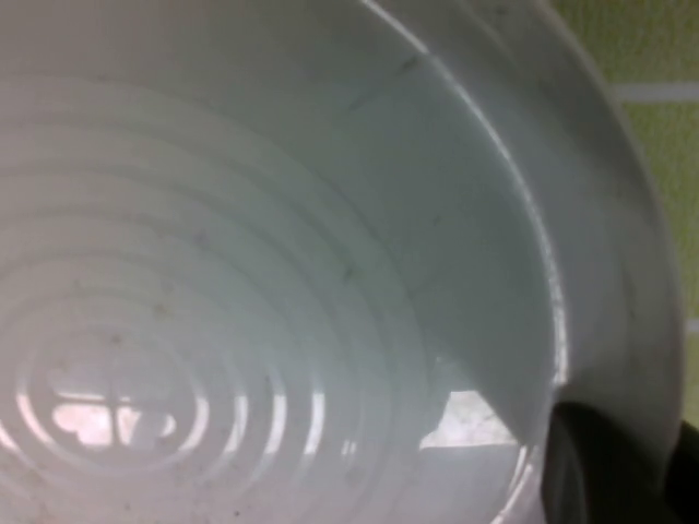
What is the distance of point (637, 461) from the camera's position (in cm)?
9.7

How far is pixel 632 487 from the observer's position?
3.47 inches

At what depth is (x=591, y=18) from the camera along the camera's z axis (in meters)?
0.108

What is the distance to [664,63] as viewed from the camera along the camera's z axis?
4.34 inches

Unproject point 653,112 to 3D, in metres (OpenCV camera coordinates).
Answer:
(0.052, -0.028, 0.114)

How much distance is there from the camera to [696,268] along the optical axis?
5.02 inches

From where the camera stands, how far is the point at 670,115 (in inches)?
4.50

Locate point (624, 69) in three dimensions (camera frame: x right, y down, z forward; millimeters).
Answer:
(46, -34, 111)

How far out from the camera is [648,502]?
8.5 cm

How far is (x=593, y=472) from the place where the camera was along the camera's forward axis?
9.2 cm

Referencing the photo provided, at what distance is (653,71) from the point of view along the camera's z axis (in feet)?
0.364
